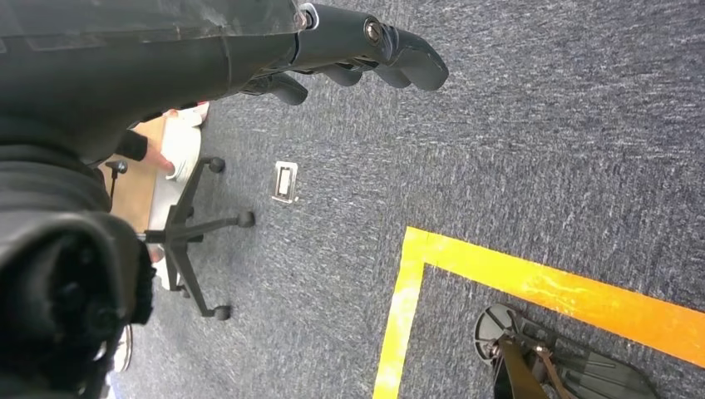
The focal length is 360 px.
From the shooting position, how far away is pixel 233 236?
1.148 meters

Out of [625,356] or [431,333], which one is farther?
[431,333]

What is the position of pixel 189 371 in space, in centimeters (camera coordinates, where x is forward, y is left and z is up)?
(131.0, 59.7, -62.4)

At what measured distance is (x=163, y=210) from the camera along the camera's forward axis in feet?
4.820

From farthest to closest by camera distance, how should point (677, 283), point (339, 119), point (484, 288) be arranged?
point (339, 119) > point (484, 288) > point (677, 283)

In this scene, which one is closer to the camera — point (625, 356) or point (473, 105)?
point (625, 356)

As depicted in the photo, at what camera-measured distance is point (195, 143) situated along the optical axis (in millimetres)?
1360

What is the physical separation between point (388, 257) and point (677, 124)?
1.624 feet

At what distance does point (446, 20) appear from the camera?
0.687 metres

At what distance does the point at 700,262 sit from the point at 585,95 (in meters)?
0.257

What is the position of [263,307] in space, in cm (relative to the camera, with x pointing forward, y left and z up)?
(101.7, 25.1, -30.2)

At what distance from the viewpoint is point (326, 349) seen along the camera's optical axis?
848mm

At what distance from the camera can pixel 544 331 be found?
1.697 feet

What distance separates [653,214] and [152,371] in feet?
5.941

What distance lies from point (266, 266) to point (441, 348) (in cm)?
55.4

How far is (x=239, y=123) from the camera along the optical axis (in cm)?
117.1

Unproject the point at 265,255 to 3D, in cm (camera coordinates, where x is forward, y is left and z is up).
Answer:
(102.6, 24.5, -15.5)

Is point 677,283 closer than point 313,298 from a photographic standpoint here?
Yes

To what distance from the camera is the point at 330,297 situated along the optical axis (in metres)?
0.849

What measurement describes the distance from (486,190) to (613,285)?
22.4 centimetres

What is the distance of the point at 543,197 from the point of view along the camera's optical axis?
54.9cm

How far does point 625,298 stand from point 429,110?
0.439m

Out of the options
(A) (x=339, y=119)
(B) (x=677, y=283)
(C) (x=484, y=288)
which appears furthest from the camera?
(A) (x=339, y=119)
